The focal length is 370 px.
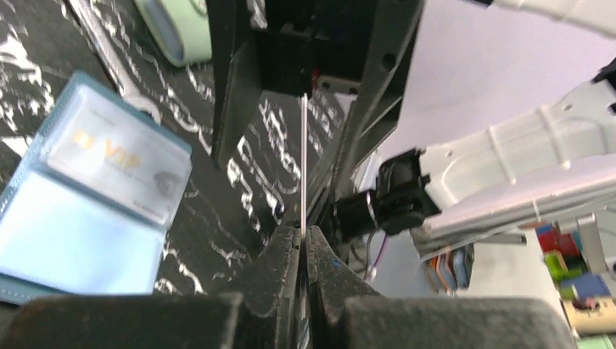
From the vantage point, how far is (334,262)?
100 millimetres

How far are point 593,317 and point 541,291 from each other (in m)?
0.342

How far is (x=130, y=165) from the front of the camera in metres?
0.259

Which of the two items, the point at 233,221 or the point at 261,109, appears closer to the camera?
the point at 233,221

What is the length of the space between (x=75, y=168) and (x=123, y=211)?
0.042 meters

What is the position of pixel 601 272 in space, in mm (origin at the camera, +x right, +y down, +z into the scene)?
(639, 212, 781)

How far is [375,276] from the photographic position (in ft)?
1.876

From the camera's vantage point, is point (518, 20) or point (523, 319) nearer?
point (523, 319)

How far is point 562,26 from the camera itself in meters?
0.572

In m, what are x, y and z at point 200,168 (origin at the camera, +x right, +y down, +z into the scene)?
(-0.100, -0.005, 0.342)

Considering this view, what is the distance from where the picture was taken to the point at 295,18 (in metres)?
0.233

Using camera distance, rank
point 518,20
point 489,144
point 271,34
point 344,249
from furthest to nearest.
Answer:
point 518,20, point 344,249, point 489,144, point 271,34

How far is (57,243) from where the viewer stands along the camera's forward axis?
0.686 feet

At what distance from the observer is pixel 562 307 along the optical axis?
2.557m

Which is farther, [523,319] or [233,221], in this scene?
[233,221]

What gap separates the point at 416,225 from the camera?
0.446 metres

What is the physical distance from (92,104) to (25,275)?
11.6 cm

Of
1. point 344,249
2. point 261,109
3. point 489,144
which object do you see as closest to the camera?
point 489,144

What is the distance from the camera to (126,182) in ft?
0.830

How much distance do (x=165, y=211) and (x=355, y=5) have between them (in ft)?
0.630

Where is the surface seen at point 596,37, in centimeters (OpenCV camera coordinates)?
(44.5, -21.0, 56.5)

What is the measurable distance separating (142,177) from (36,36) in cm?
12.0

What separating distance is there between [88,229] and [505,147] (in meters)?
0.389
